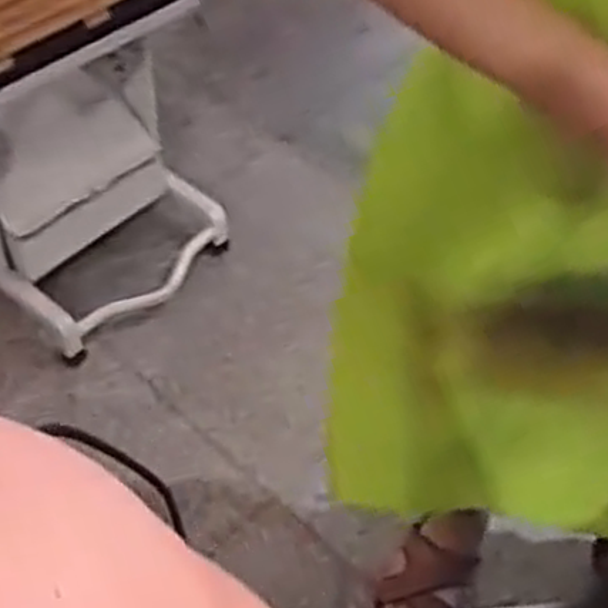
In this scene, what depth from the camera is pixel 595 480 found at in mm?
1155

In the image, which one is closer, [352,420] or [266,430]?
[352,420]

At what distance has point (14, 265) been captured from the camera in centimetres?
189.0

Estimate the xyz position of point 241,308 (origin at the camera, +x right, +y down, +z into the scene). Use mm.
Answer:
(-114, 8, 1906)

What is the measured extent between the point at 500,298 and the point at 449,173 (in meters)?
0.147

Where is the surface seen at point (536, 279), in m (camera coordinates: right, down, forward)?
(0.208, -0.021, 0.939)

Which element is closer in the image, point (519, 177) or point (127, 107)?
point (519, 177)

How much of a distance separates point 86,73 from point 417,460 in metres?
1.047

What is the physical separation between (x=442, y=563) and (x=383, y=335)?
0.563 metres

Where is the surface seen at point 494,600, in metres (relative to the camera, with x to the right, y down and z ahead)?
(0.286, 0.444, 1.563)

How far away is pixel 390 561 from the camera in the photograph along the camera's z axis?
158.7 cm

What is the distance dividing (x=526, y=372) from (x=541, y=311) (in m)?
0.104

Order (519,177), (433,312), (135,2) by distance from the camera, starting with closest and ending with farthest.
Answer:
(519,177) → (433,312) → (135,2)

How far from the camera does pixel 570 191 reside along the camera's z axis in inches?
33.28

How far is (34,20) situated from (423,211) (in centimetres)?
81.1

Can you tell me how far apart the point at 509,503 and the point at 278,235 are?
2.972ft

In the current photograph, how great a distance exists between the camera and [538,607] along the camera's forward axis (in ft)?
5.034

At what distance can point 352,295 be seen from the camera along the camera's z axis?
109.3 centimetres

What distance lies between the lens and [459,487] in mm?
1235

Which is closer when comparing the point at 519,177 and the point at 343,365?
the point at 519,177

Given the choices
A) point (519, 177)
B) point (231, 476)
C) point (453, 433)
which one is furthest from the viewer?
point (231, 476)

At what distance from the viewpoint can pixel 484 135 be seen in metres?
0.846

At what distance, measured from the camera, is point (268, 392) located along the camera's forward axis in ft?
5.920
